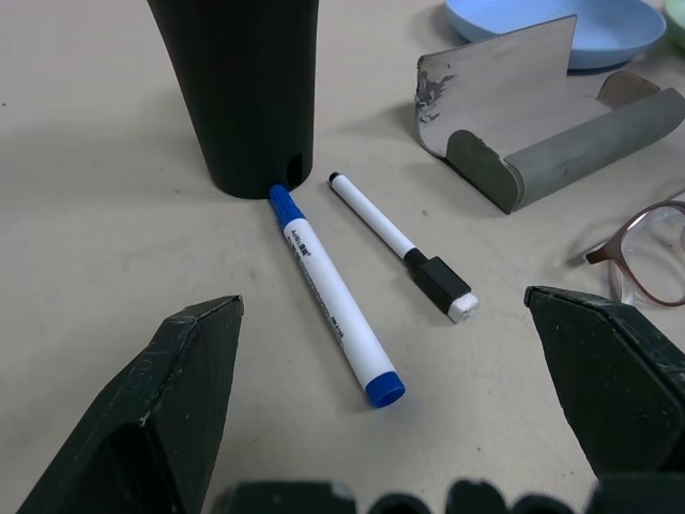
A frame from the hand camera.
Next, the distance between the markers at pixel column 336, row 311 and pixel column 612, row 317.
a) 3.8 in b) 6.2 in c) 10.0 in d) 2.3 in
a)
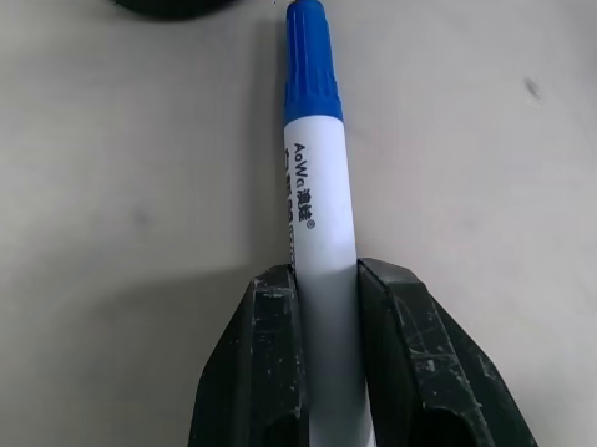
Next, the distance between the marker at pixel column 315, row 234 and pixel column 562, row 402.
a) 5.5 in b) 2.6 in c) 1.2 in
b)
